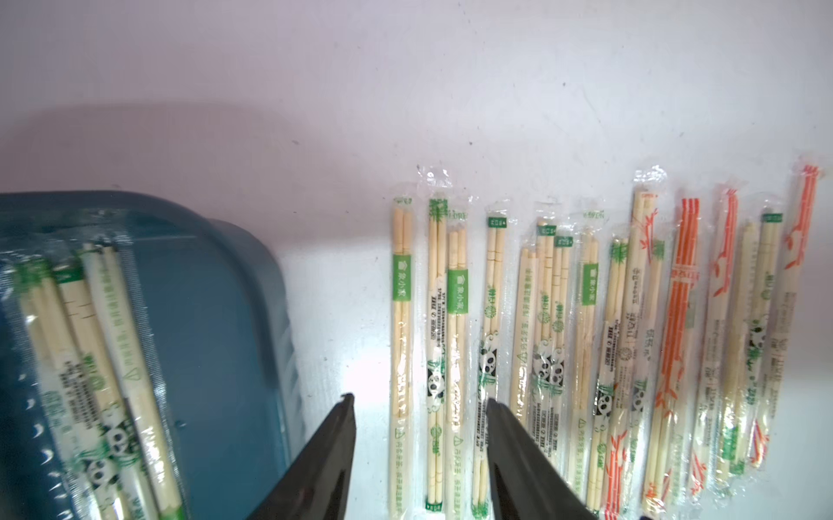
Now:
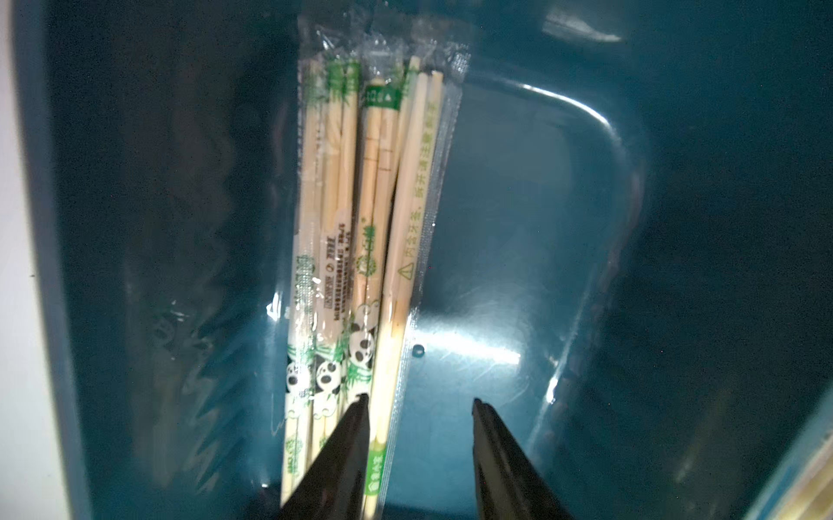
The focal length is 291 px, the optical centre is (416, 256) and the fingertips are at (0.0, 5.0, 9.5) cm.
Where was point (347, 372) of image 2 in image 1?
[115, 463]
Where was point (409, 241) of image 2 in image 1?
[125, 354]
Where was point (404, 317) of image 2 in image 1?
[152, 405]
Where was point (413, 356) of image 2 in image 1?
[178, 429]
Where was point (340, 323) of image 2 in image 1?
[96, 429]
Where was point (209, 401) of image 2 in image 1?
out of view
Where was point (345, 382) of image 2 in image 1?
[118, 471]
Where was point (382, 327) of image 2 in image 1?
[136, 418]
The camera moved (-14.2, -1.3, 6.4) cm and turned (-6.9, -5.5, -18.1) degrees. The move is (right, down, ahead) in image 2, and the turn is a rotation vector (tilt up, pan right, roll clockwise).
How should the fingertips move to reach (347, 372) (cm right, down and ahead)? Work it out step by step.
Same point in image 1: (115, 463)
Lens distortion: small
Corrected for the turn = (115, 463) rotated by (6.9, 5.5, 18.1) degrees = (145, 317)
Disparity in x = 145 - 347 = -202 px
Pixels from centre = 145 - 416 = -271 px
Depth = (focal length · move right - pixels from centre · move ahead) / disparity = (291 · (-14.2) - (-271) · 6.4) / (-202) = (-4132.2 - (-1734.4)) / (-202) = -2397.8 / (-202) = 11.9 cm
Right of the camera ≈ -2.8 cm
Down from the camera ≈ 4.4 cm
From the fingertips = (right, down, depth) - fingertips = (-2.8, 4.4, 11.9) - (0.0, 5.0, 9.5) = (-2.8, -0.6, 2.4) cm
Is that point where the fingertips would close? no
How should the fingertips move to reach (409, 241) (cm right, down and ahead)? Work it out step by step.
Same point in image 1: (125, 354)
Lens distortion: small
Corrected for the turn = (125, 354) rotated by (6.9, 5.5, 18.1) degrees = (170, 230)
Disparity in x = 170 - 409 = -239 px
Pixels from centre = 170 - 416 = -246 px
Depth = (focal length · move right - pixels from centre · move ahead) / disparity = (291 · (-14.2) - (-246) · 6.4) / (-239) = (-4132.2 - (-1574.4)) / (-239) = -2557.8 / (-239) = 10.7 cm
Right of the camera = (x - centre x) · depth / focal length = (409 - 416) · 10.7 / 291 = -0.3 cm
Down from the camera = (y - centre y) · depth / focal length = (241 - 256) · 10.7 / 291 = -0.6 cm
From the fingertips = (right, down, depth) - fingertips = (-0.3, -0.6, 10.7) - (0.0, 5.0, 9.5) = (-0.3, -5.6, 1.2) cm
Is that point where the fingertips would close? no
